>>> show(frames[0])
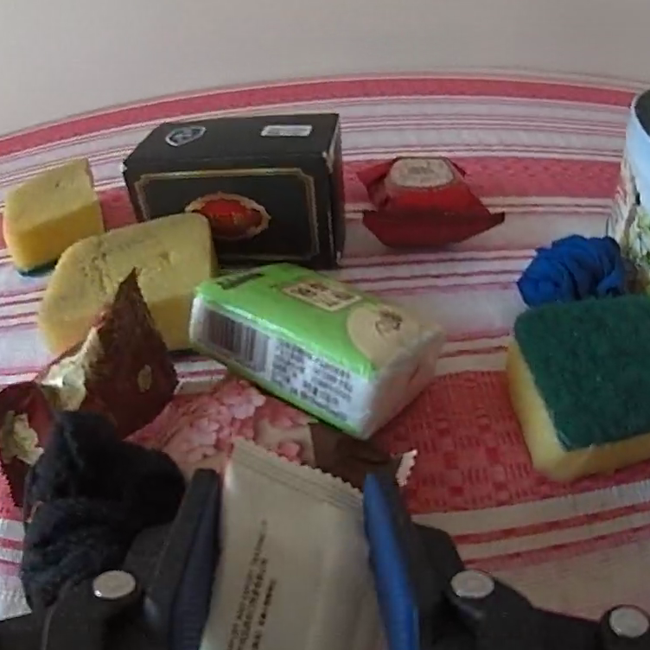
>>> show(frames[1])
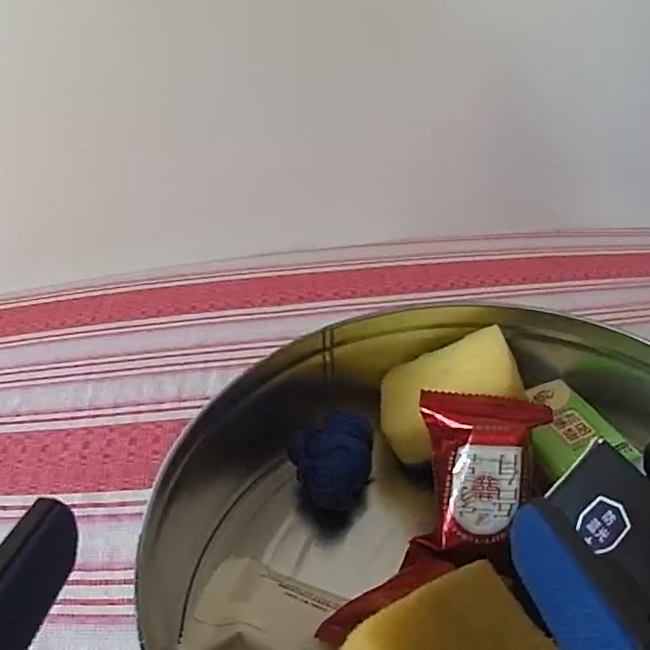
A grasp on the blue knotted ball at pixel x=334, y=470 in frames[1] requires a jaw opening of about 35 mm.
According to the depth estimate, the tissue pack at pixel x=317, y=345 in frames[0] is 143 mm from the camera.
